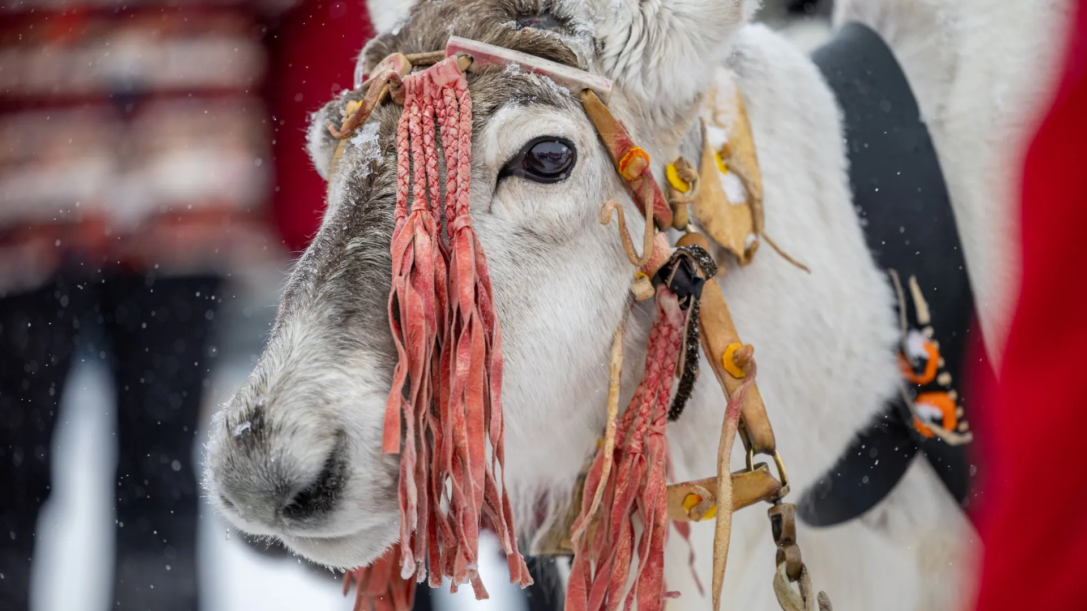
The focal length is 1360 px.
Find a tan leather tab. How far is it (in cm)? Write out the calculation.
Position in the image: (718, 349)
Opposite edges: (687, 234), (765, 454)
Size in pixels = √((765 − 687)² + (454 − 234)²) = 233 px
Real size ≈ 14.0 cm
Distance = focal length × real size / size in pixels = 1360 × 14.0 / 233 = 81.7 cm
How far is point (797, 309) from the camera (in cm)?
90.7
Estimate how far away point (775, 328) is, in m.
0.901
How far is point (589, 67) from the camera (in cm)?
80.3
